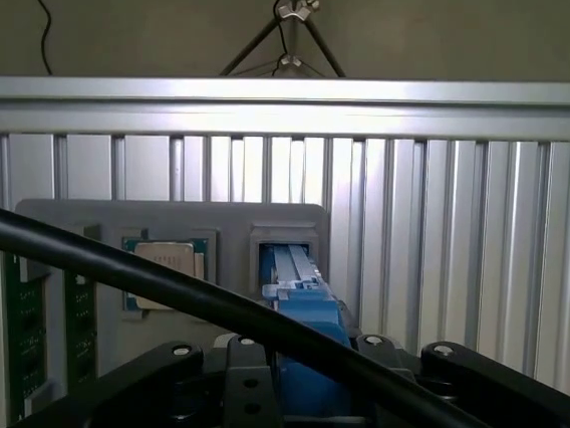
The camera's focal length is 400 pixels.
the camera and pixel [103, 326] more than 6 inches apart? Yes.
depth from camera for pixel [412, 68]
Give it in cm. 109.3
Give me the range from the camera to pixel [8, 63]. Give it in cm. 106.5
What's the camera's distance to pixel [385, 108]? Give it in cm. 26.2
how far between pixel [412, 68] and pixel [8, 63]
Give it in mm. 1129
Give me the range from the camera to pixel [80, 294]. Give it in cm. 25.0
